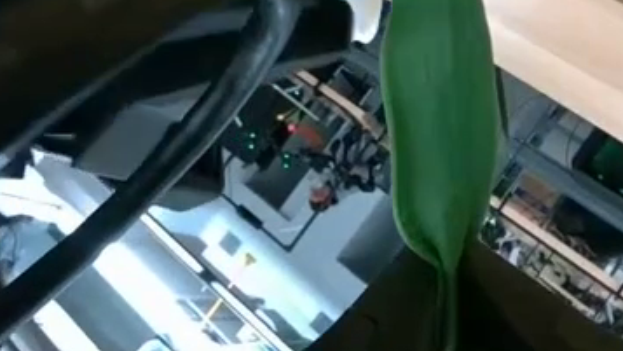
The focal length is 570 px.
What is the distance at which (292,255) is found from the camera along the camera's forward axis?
456.5 centimetres

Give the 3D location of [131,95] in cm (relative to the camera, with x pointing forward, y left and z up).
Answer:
(13.3, 4.0, 1.8)

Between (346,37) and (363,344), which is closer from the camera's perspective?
(363,344)

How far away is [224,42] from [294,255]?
14.738 feet

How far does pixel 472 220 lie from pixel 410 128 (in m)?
0.019

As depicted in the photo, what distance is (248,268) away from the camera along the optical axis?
4.582m

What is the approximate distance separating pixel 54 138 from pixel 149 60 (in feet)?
0.108

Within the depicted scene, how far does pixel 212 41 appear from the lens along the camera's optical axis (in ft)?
0.406

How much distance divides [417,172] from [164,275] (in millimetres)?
4567

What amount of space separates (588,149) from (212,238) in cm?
299.5

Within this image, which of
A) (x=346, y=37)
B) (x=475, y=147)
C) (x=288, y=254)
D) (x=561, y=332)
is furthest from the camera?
(x=288, y=254)

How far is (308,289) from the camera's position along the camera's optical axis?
4542 mm

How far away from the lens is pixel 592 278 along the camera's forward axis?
284.7 centimetres

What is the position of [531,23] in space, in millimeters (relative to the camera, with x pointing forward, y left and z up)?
(369, -151, 105)

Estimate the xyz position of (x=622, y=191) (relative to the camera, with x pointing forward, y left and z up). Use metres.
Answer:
(2.547, -1.503, -0.078)

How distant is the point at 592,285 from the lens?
113.14 inches

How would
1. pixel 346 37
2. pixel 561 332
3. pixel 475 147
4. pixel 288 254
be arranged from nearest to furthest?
pixel 561 332 → pixel 475 147 → pixel 346 37 → pixel 288 254

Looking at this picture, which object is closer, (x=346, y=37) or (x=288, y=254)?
(x=346, y=37)

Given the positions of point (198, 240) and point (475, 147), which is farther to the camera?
point (198, 240)

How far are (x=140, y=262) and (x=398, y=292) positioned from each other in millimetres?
4634

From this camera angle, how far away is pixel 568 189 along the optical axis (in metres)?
2.710

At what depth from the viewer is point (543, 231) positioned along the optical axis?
9.618ft

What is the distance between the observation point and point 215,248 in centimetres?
462.4
